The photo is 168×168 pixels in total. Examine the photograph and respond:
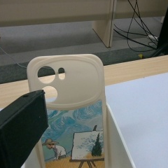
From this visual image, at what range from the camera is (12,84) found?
376mm

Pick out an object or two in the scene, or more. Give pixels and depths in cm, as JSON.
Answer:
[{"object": "phone case", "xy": [66, 105], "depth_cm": 17.3}]

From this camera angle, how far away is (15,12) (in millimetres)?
1370

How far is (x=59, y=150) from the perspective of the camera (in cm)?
18.3

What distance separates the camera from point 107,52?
5.504 ft

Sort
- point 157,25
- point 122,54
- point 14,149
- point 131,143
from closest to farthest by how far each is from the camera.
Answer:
point 14,149 < point 131,143 < point 122,54 < point 157,25

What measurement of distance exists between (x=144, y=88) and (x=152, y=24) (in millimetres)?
2323

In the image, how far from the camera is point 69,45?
1.826 m

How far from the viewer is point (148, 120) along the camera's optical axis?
0.873 feet

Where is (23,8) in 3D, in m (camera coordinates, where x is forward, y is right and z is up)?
(1.361, -0.503, 0.636)

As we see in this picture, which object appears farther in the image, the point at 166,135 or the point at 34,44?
the point at 34,44

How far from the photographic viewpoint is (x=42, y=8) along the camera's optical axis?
1383 millimetres

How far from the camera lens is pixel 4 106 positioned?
33.5cm

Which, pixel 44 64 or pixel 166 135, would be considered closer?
pixel 44 64

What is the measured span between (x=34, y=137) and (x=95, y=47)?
69.70 inches

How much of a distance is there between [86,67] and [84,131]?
7.6 cm

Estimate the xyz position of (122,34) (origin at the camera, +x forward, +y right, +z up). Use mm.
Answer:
(1996, 517, 670)

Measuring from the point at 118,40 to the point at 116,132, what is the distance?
185.8 cm
